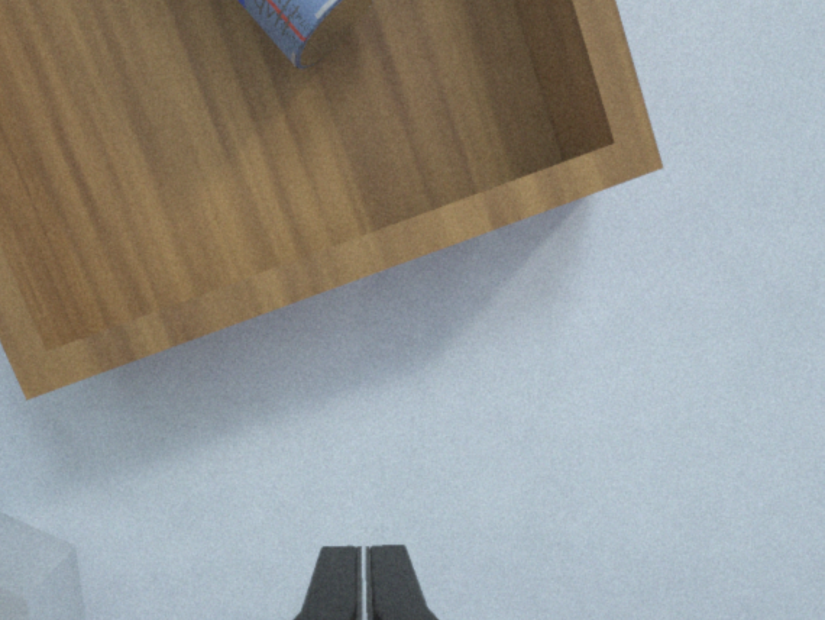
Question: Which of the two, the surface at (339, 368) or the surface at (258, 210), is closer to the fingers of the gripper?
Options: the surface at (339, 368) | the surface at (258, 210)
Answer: the surface at (339, 368)

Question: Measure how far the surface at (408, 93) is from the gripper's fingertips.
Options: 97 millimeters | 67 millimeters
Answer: 97 millimeters

